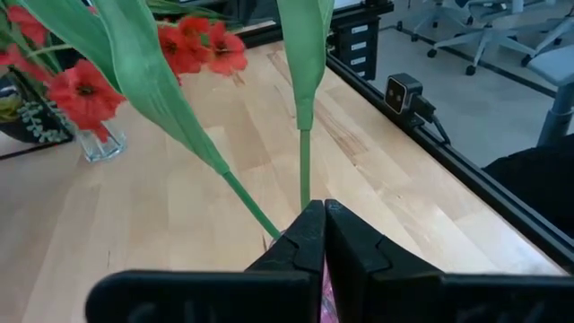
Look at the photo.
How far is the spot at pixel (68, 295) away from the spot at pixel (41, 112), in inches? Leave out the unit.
13.8
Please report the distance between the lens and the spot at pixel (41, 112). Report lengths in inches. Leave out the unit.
18.9
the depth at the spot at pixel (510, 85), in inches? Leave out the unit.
73.8
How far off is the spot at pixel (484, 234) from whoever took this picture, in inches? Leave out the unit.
10.9
